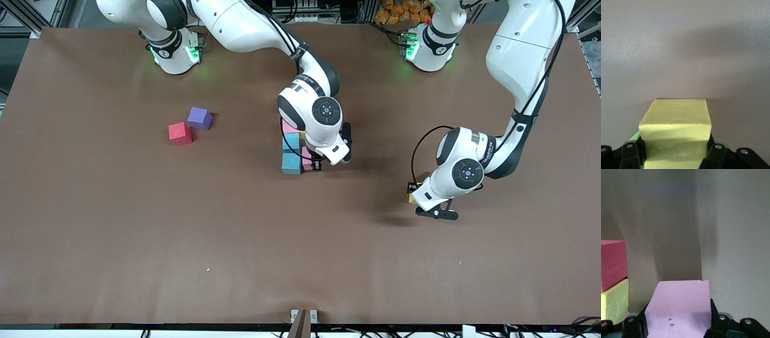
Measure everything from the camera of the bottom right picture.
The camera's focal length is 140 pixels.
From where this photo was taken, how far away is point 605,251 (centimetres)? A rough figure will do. 18cm
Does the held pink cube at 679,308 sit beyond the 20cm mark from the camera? no
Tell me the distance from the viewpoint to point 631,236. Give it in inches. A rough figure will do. 9in
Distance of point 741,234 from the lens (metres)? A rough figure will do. 0.20m
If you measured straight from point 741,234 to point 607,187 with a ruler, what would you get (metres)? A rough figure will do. 0.22m
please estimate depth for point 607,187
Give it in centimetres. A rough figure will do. 21cm
